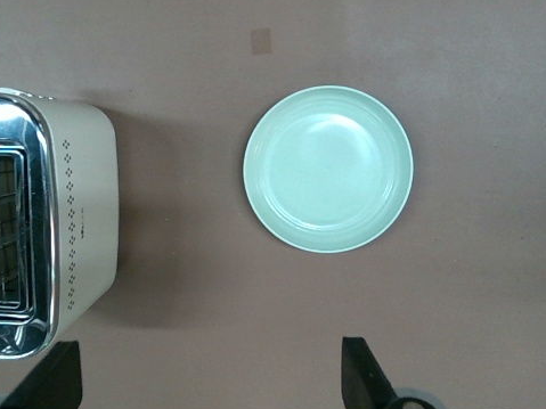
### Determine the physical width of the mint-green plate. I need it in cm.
19.8

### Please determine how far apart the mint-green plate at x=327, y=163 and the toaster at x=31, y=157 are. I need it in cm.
32.5

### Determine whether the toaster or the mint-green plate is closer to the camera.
toaster

